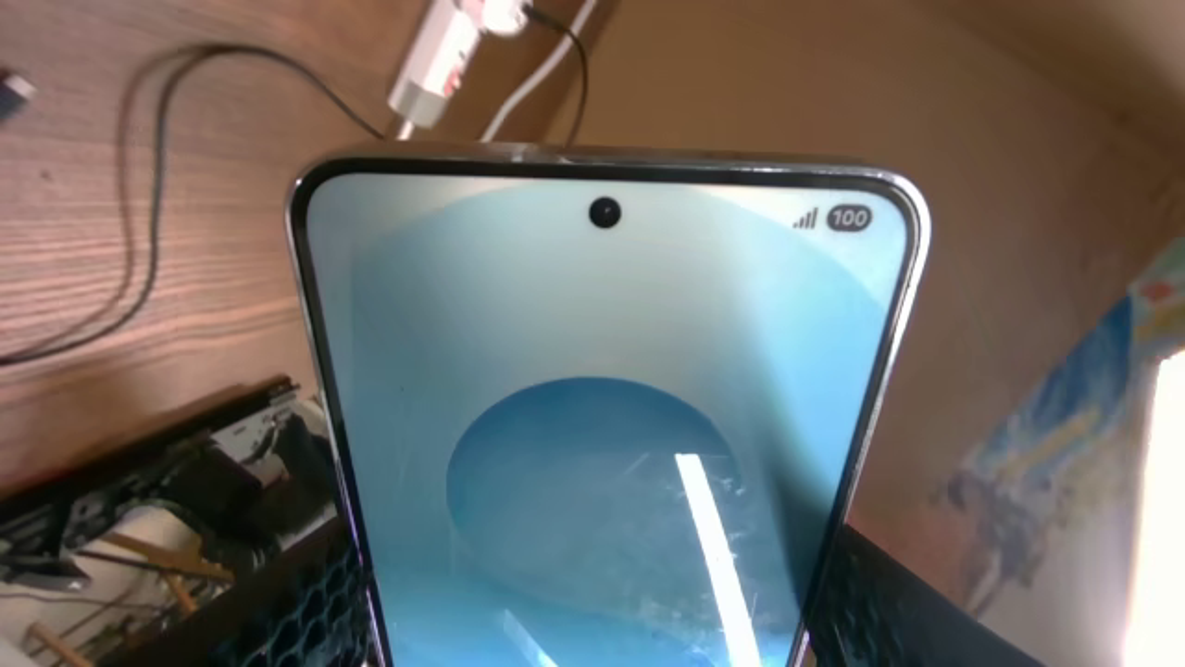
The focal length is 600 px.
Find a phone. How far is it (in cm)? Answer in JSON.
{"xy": [606, 321], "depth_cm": 7.4}
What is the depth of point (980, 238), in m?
0.801
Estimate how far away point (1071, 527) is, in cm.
230.7
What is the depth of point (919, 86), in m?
0.773
